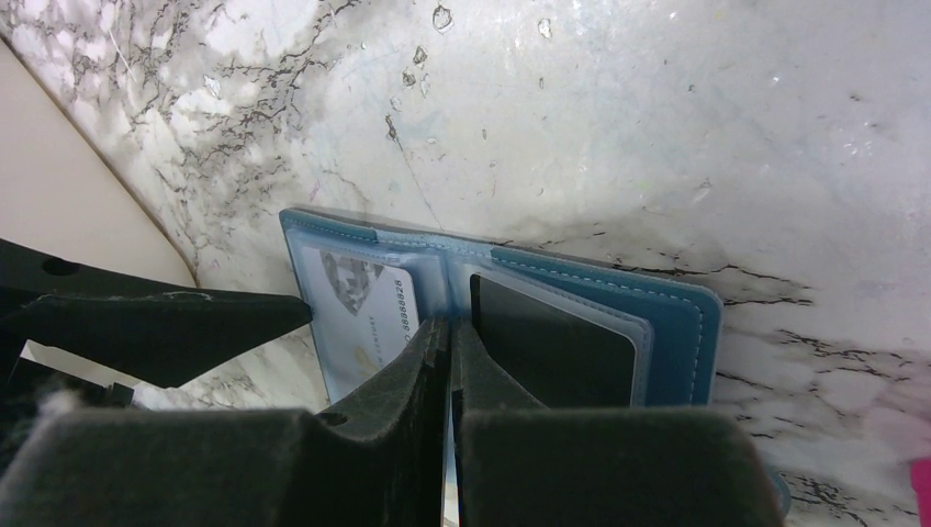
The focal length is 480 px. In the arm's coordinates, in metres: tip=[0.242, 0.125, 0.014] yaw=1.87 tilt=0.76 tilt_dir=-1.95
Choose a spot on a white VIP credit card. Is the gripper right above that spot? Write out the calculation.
White VIP credit card: pixel (360, 291)
Spot straight below the gripper: (460, 319)
Offset right in the picture ≈ -0.033 m
Offset up in the picture ≈ 0.005 m
Picture right, in the arm's axes = (cos(yaw), sin(yaw)) = (cos(1.87), sin(1.87)) = (-0.295, 0.956)
Picture up, in the arm's axes = (-sin(yaw), cos(yaw)) = (-0.956, -0.295)
Move = offset right · picture right + offset up · picture up = -0.033 · (-0.295, 0.956) + 0.005 · (-0.956, -0.295) = (0.005, -0.033) m
New position = tip + move = (0.242, 0.125) + (0.005, -0.033) = (0.247, 0.092) m
Length of the move = √(0.005² + (-0.033)²) = 0.033 m
Lined up (within 0.02 m)? 0.033 ≥ 0.02, so no
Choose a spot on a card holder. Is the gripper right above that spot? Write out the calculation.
Card holder: pixel (676, 307)
Spot straight below the gripper: (460, 319)
Offset right in the picture ≈ 0.064 m
Offset up in the picture ≈ 0.026 m
Picture right, in the arm's axes = (cos(yaw), sin(yaw)) = (cos(1.87), sin(1.87)) = (-0.295, 0.956)
Picture up, in the arm's axes = (-sin(yaw), cos(yaw)) = (-0.956, -0.295)
Move = offset right · picture right + offset up · picture up = 0.064 · (-0.295, 0.956) + 0.026 · (-0.956, -0.295) = (-0.044, 0.054) m
New position = tip + move = (0.242, 0.125) + (-0.044, 0.054) = (0.198, 0.179) m
Length of the move = √((-0.044)² + 0.054²) = 0.070 m
Lined up (within 0.02 m)? 0.070 ≥ 0.02, so no
